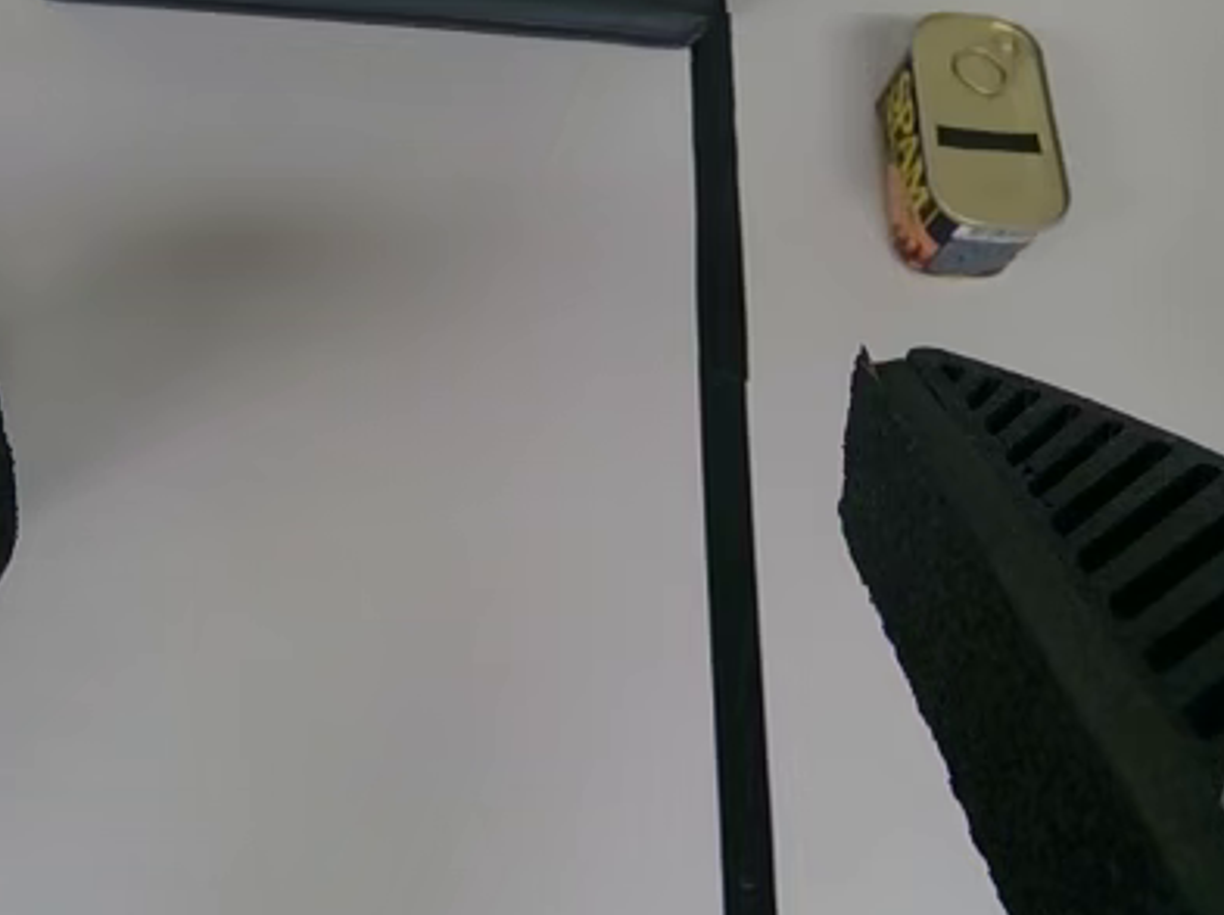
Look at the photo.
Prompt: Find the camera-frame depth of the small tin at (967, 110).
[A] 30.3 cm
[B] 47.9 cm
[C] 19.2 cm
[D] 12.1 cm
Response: B

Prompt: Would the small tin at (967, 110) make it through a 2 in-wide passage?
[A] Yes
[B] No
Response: B

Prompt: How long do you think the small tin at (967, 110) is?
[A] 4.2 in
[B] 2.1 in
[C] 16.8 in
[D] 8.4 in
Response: A

